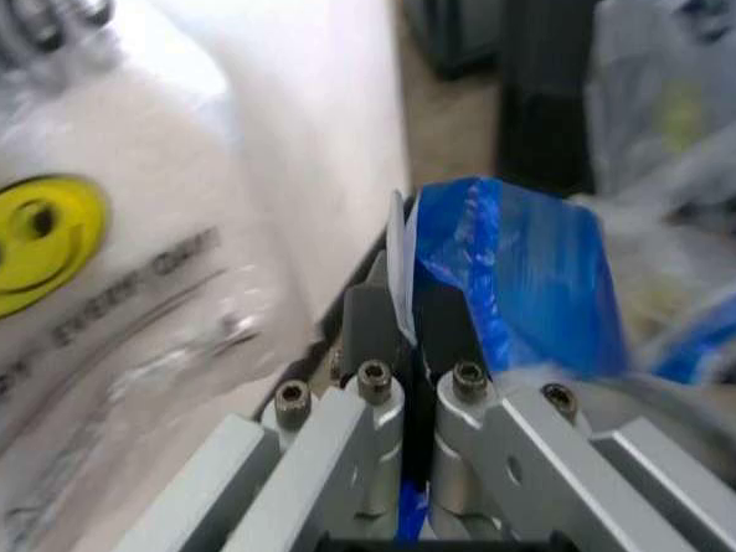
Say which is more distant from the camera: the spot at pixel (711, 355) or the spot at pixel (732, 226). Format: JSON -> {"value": "spot at pixel (732, 226)"}
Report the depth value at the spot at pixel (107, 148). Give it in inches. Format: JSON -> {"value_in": 10.5}
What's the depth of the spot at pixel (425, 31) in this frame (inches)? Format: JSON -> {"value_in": 44.7}
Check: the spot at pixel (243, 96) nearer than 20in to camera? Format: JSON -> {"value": true}
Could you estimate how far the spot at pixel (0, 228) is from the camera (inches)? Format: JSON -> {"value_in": 10.0}
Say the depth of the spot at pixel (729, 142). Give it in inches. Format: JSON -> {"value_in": 21.3}
